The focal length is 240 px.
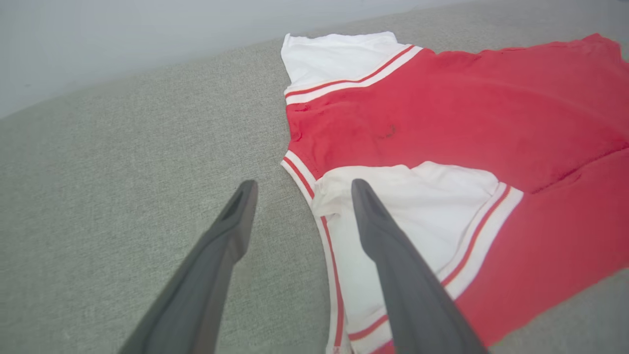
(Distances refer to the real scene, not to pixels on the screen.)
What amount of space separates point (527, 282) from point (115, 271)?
0.300 m

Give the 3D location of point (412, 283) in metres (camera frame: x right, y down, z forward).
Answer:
(0.026, 0.031, 0.063)

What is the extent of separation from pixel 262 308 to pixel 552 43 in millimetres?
474

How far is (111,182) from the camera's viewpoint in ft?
0.670

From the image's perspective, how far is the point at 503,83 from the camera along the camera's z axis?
259mm

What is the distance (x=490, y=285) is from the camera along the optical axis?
0.162m

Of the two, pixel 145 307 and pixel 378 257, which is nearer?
pixel 378 257

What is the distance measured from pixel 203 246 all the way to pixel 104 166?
0.703ft

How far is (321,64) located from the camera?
0.271 meters

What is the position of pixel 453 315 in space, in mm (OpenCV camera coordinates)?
(33, 34, 54)

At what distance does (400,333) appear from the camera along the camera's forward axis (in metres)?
0.060

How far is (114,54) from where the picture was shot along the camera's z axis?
389 millimetres

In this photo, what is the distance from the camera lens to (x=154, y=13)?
0.362 m

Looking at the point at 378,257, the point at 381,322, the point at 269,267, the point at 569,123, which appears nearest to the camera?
the point at 378,257

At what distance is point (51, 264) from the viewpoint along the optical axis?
17.1cm

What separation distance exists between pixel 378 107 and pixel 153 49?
0.407 m

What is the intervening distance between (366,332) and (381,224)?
0.109 metres

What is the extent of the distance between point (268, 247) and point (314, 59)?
8.36 inches

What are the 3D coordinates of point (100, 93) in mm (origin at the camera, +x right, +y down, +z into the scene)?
(-254, -89, 273)

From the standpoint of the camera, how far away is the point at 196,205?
0.192 m

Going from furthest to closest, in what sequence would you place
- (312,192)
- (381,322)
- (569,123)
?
(569,123) > (312,192) > (381,322)

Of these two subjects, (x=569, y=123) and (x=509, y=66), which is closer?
(x=569, y=123)

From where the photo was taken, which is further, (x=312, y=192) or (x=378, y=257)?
(x=312, y=192)
